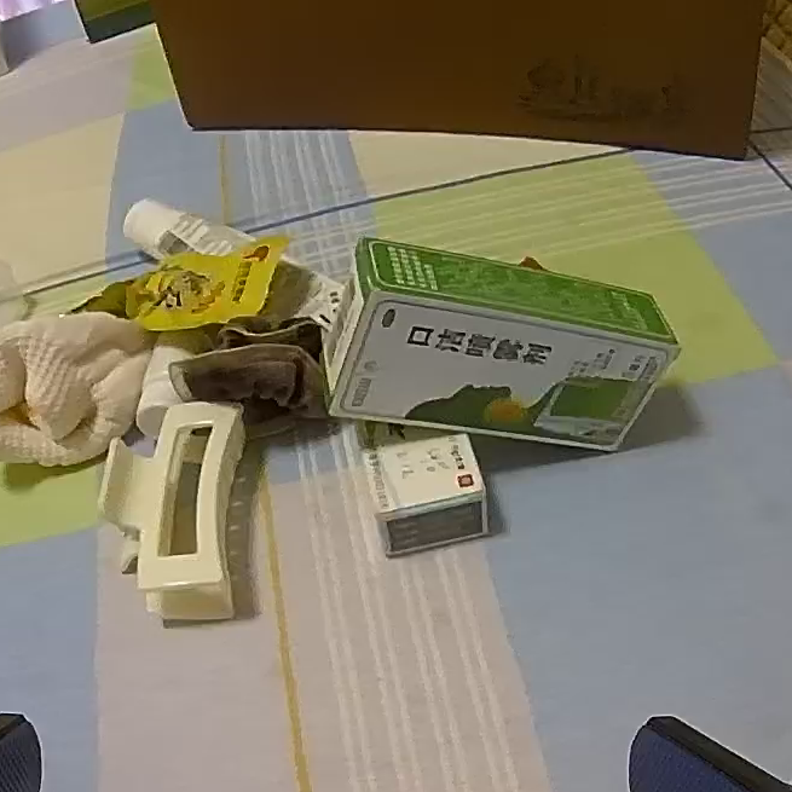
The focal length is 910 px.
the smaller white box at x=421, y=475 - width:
38 millimeters
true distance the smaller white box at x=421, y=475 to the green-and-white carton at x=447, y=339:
50 millimeters
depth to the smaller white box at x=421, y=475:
306 millimeters
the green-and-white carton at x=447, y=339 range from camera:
280 millimeters
